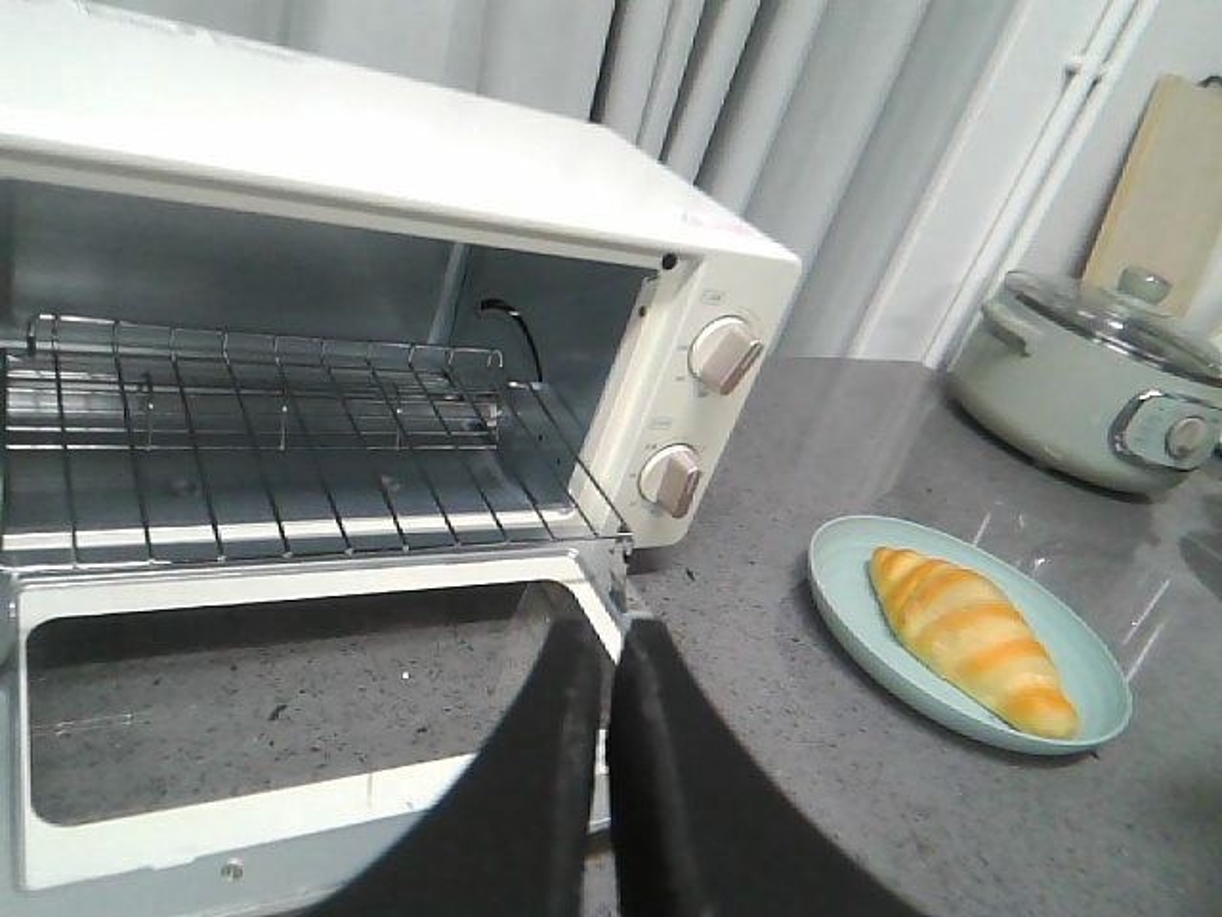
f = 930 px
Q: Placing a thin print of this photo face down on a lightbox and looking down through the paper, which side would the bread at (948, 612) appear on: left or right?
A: left
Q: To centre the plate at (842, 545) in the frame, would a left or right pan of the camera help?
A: right
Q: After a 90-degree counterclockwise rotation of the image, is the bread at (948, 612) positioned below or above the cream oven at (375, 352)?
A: above
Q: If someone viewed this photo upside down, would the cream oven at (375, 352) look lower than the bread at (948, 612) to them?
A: yes
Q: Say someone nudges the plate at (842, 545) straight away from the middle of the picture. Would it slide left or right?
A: right
